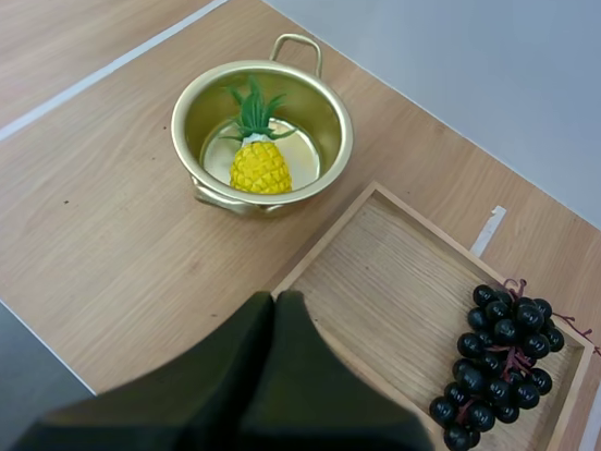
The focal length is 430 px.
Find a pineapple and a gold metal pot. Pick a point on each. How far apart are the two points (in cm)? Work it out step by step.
Pineapple: pixel (258, 169), depth ≈ 37.8 cm
Gold metal pot: pixel (316, 153), depth ≈ 46.1 cm
Gap in the image plane ≈ 5.4 cm
Depth gap = 46.1 − 37.8 = 8.3 cm
Total distance = √(gap in the image plane² + depth gap²) = √(5.4² + 8.3²) = 9.9 cm
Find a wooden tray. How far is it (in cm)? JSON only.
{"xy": [385, 280], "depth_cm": 40.3}
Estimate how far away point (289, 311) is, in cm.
10.3
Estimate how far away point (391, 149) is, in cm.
49.1
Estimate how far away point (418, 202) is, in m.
0.462
